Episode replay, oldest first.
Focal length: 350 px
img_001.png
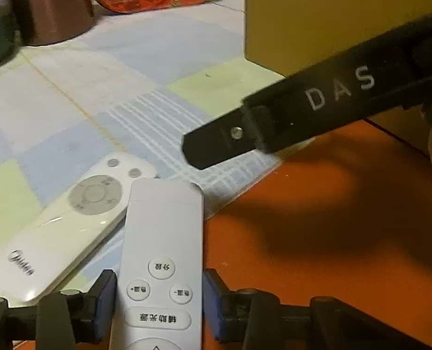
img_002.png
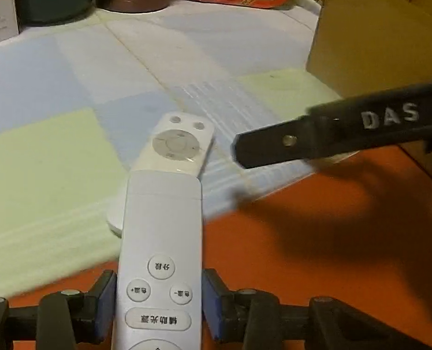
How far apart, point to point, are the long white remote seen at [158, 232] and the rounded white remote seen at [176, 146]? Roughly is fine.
0.10 metres.

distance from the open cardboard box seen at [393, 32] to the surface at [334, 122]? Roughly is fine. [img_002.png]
0.22 metres.

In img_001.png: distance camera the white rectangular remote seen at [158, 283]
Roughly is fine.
0.14 metres.

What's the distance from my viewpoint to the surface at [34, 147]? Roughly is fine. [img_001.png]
0.24 metres.

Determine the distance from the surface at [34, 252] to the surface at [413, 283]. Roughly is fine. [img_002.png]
0.24 metres.

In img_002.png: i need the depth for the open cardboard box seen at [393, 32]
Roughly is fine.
0.27 metres.

